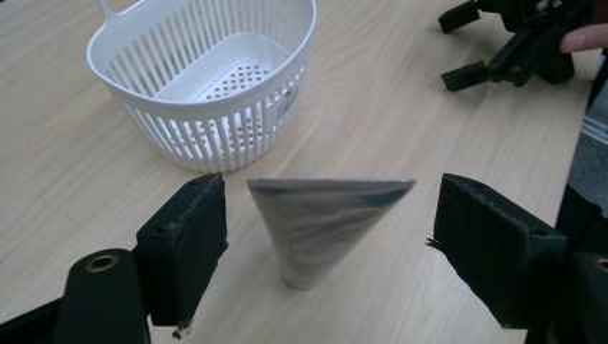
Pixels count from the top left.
1. Work out how far pixel (x=347, y=283) is from the camera's viewpoint. Reply in plain English.
About 23.3 cm from the camera.
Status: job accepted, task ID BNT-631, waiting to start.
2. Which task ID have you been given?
My task ID is BNT-631.
3. Tell me the distance from the viewpoint to pixel (x=198, y=222). Reply in plain English.
Around 7.9 cm.
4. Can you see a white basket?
Yes, a white slatted one.
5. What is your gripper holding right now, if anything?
My gripper isn't holding anything; its jaws are open on either side of a silver-grey object.
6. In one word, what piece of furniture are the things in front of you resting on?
Table
